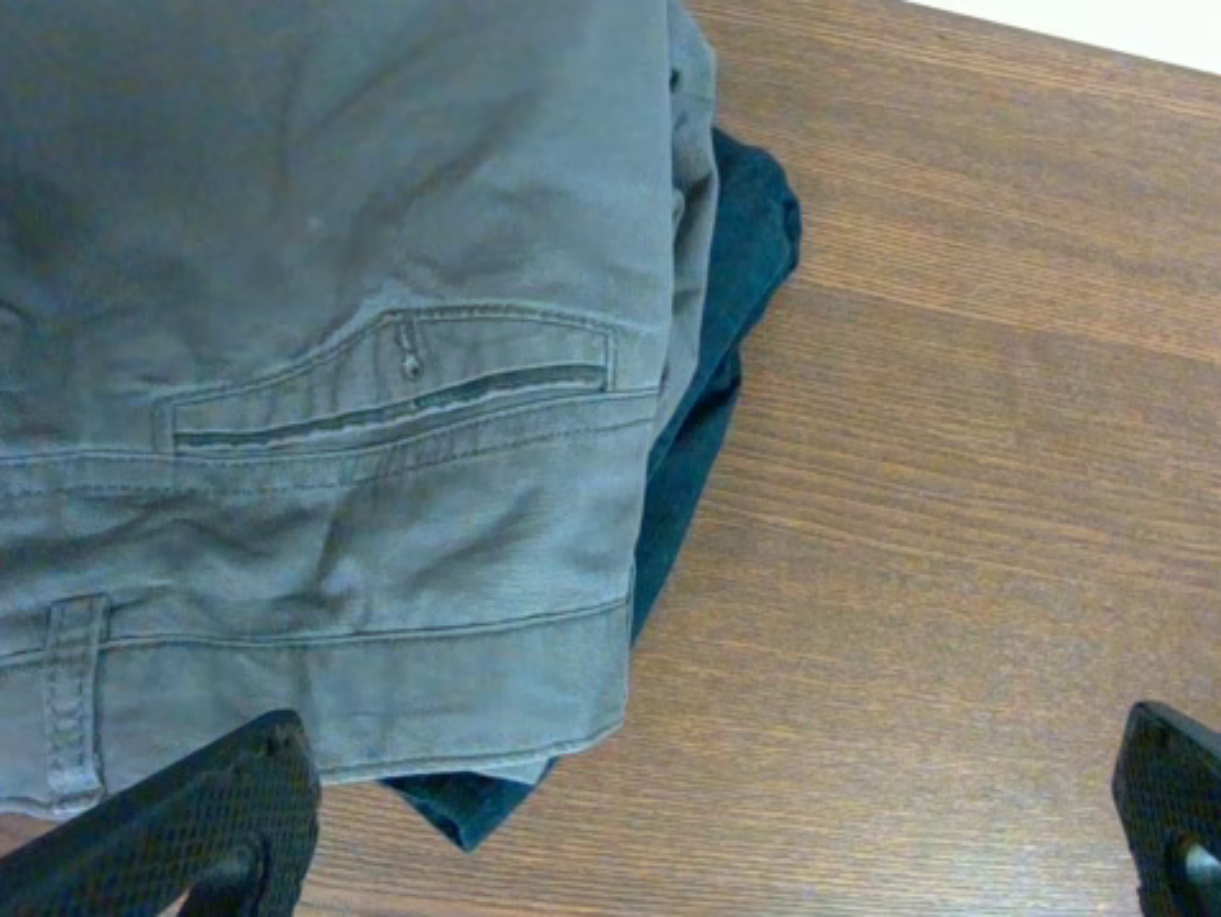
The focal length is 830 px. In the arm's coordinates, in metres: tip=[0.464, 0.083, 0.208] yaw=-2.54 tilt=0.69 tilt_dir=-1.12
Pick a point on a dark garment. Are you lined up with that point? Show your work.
Dark garment: at (468, 803)
Where the gripper would land if lowered vertically: (647, 681)
Error right in the picture ~ -0.057 m
Error up in the picture ~ -0.036 m
Picture right, in the arm's axes = (cos(yaw), sin(yaw)) = (cos(-2.54), sin(-2.54)) = (-0.824, -0.566)
Picture up, in the arm's axes = (-sin(yaw), cos(yaw)) = (0.566, -0.824)
Move = error right * picture right + error up * picture up = -0.057 * (-0.824, -0.566) + (-0.036) * (0.566, -0.824) = (0.027, 0.062) m
Target = tip + move = (0.464, 0.083) + (0.027, 0.062) = (0.491, 0.145) m
Distance to move = sqrt(0.027**2 + 0.062**2) = 0.068 m
Lined up (within 0.02 m)? 0.068 >= 0.02, so no
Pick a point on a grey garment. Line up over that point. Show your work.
Grey garment: at (302, 325)
Where the gripper would land if lowered vertically: (647, 681)
Error right in the picture ~ -0.105 m
Error up in the picture ~ 0.102 m
Picture right, in the arm's axes = (cos(yaw), sin(yaw)) = (cos(-2.54), sin(-2.54)) = (-0.824, -0.566)
Picture up, in the arm's axes = (-sin(yaw), cos(yaw)) = (0.566, -0.824)
Move = error right * picture right + error up * picture up = -0.105 * (-0.824, -0.566) + 0.102 * (0.566, -0.824) = (0.144, -0.025) m
Target = tip + move = (0.464, 0.083) + (0.144, -0.025) = (0.608, 0.058) m
Distance to move = sqrt(0.144**2 + (-0.025)**2) = 0.146 m
Lined up already (within 0.02 m)? 0.146 >= 0.02, so no
